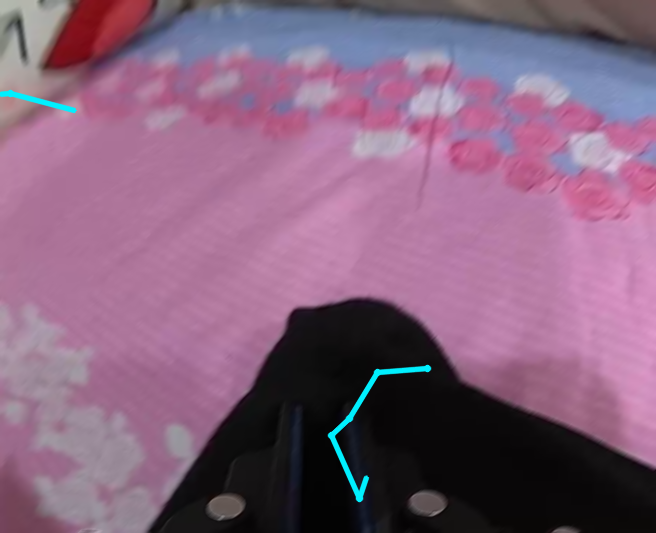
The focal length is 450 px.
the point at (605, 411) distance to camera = 13 cm.
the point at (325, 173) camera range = 24 cm.
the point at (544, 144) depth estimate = 22 cm.
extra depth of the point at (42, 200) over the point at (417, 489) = 23 cm.
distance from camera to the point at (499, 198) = 20 cm.
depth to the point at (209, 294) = 20 cm.
